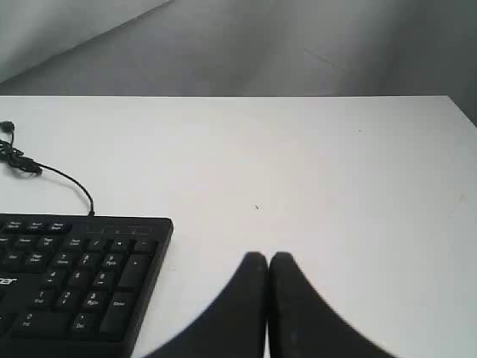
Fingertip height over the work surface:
16.7cm
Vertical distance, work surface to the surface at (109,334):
2.2cm
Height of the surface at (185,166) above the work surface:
0.0cm
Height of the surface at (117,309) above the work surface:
2.3cm
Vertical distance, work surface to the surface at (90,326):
2.3cm
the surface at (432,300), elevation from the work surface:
0.0cm
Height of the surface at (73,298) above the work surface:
2.3cm
